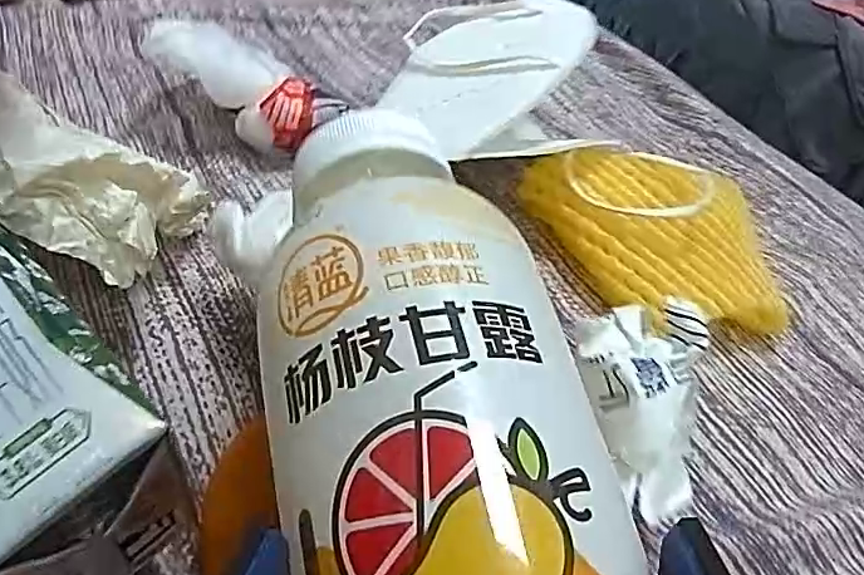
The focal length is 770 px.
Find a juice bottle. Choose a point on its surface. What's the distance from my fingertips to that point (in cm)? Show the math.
Where the fingertips would meet: pixel (487, 559), depth ≈ 12.9 cm
Juice bottle: pixel (465, 465), depth ≈ 10.8 cm
Ahead = object depth − fingertip depth = 10.8 − 12.9 = -2.1 cm
Right of the fingertips ≈ -0.3 cm
Down from the fingertips ≈ -2.0 cm
Straight-line distance = √(ahead² + right² + down²) = √((-2.1)² + (-0.3)² + (-2.0)²) = 2.9 cm
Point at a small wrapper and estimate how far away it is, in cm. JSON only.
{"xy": [647, 388], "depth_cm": 20.4}
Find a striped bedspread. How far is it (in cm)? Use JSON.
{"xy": [854, 540], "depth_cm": 20.4}
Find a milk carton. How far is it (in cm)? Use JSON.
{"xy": [0, 363], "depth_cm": 12.6}
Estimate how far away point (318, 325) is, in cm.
12.7
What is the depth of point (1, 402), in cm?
12.2
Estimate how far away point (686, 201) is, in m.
0.27
